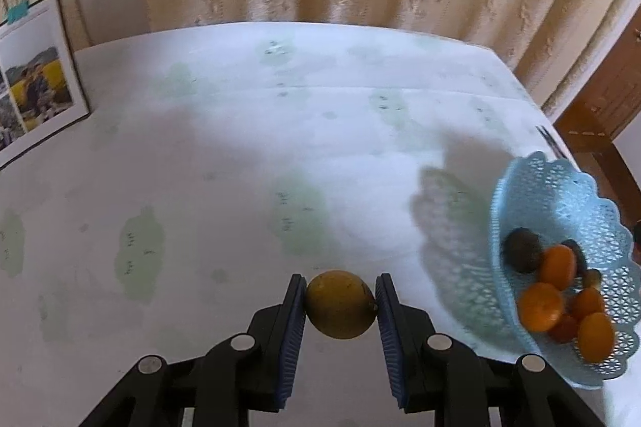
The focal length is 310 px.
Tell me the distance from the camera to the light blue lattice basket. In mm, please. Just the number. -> 263
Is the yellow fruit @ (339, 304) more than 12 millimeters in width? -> Yes
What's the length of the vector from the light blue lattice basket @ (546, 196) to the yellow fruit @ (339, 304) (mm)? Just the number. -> 264
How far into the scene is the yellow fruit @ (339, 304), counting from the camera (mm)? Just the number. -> 102
